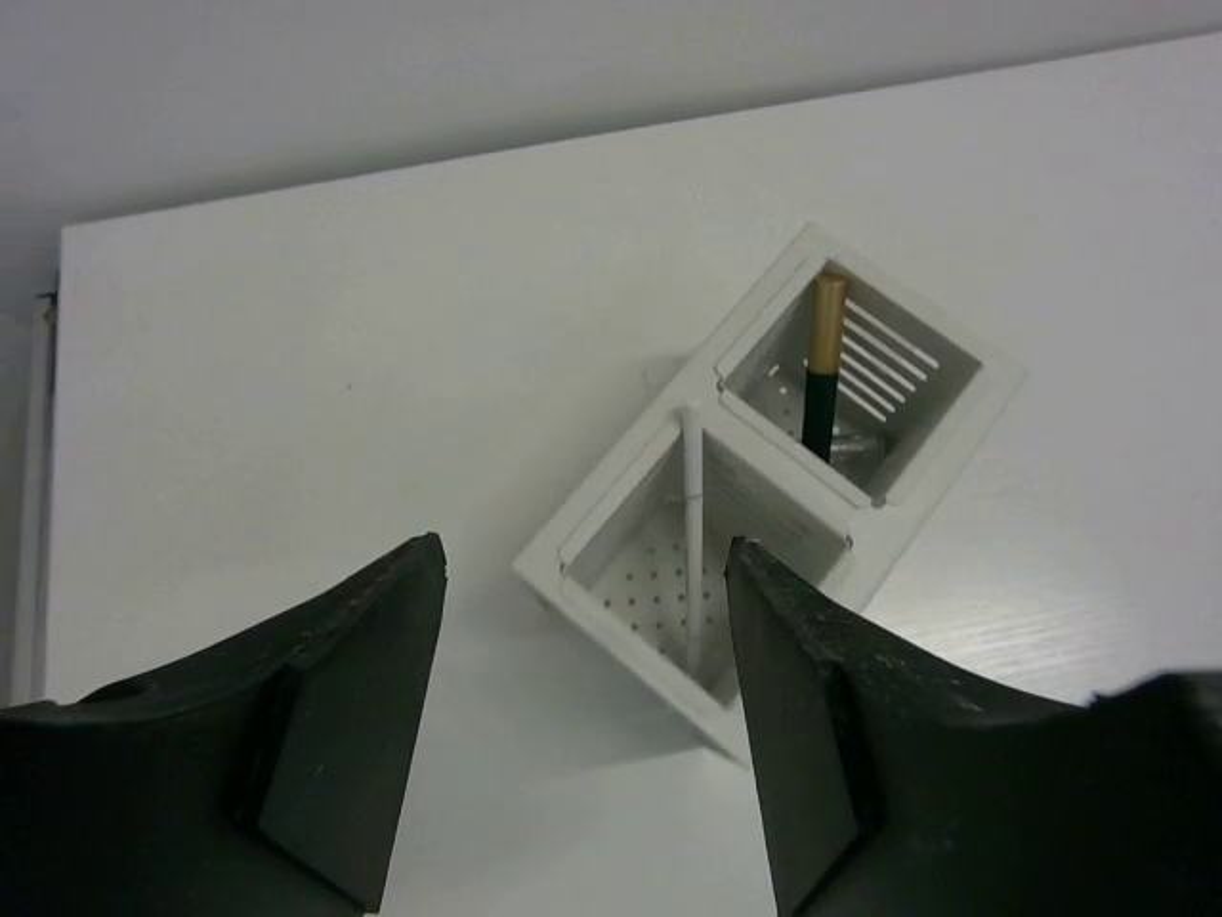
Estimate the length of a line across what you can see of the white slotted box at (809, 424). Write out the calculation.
Physical size: about 18.4 cm
Opposite edges: (628, 666), (910, 290)
Apparent size = sqrt((910 - 628)^2 + (666 - 290)^2) = 470 px
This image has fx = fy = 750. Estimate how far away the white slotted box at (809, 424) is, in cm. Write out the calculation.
Depth = focal length * physical size / apparent size = 750 * 18.4 / 470 = 29.4 cm
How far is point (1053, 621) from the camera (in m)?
0.39
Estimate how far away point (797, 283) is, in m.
0.30
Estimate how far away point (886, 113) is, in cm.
48.9
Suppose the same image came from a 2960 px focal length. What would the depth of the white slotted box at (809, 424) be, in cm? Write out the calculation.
Depth = focal length * physical size / apparent size = 2960 * 18.4 / 470 = 115.9 cm
